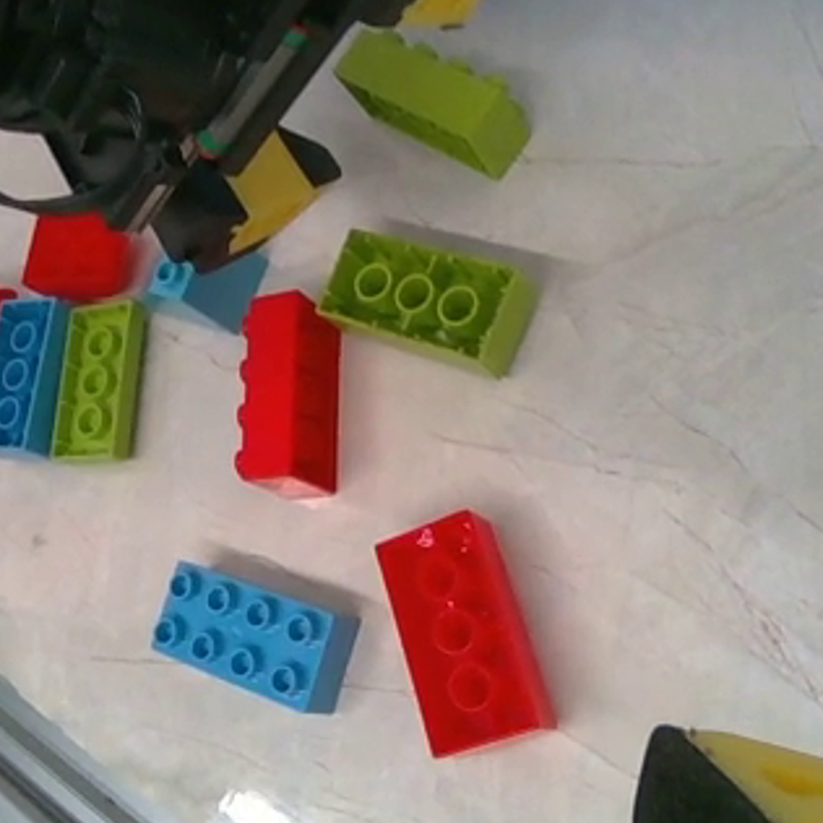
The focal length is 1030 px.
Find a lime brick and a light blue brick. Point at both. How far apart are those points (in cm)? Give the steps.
Lime brick: at (462, 308), depth ≈ 32.5 cm
Light blue brick: at (282, 647), depth ≈ 32.0 cm
Offset in the image plane ≈ 12.1 cm
Depth offset = 32.5 − 32.0 = 0.5 cm
Total distance = √(offset in the image plane² + depth offset²) = √(12.1² + 0.5²) = 12.1 cm
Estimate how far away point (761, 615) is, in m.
0.269
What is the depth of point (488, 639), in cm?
28.4
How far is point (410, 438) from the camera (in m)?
0.337
